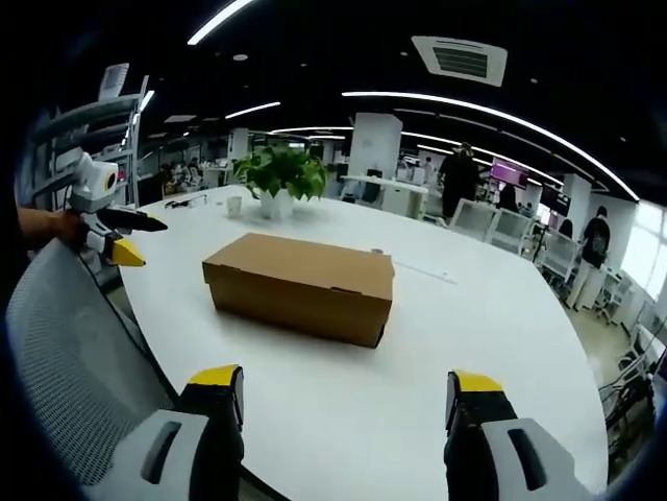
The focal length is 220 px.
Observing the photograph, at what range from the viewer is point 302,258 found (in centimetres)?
35.4

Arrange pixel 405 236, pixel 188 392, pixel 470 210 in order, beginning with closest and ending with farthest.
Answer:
pixel 188 392
pixel 405 236
pixel 470 210

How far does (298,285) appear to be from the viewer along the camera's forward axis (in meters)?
0.288

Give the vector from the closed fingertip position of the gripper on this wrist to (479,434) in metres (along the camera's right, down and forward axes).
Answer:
(0.035, 0.002, -0.080)

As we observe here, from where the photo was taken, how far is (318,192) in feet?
2.657

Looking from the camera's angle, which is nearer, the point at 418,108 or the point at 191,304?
the point at 191,304

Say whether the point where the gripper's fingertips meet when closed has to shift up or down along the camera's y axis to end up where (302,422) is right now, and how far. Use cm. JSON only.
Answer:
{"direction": "down", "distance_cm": 11.7}

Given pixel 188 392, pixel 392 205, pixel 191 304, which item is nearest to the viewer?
pixel 188 392

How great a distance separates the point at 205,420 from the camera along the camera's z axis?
54mm

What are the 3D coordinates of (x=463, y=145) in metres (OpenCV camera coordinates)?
(1.576, -1.608, 2.266)

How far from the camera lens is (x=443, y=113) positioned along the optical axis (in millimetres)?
3879

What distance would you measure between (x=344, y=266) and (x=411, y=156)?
244.39 inches

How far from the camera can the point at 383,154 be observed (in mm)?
5256

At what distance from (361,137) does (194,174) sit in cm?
456.2

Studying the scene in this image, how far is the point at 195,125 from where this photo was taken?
427.0 cm

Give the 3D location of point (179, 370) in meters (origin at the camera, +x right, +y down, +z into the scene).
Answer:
(-0.226, 0.141, 0.218)

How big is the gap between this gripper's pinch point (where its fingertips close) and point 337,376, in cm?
16.6

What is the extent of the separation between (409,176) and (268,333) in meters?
5.905

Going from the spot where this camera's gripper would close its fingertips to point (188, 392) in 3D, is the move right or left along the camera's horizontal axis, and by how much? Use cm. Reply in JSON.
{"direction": "left", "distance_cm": 7.9}

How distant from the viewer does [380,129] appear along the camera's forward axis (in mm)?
4986

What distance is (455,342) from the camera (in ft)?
1.110

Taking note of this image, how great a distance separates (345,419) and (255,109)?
653.4 centimetres

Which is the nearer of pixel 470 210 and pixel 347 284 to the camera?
pixel 347 284

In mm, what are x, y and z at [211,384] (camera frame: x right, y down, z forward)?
(-60, 53, 77)

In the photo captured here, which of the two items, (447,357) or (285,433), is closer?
(285,433)

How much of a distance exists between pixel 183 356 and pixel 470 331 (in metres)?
0.495

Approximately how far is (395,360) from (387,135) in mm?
6082
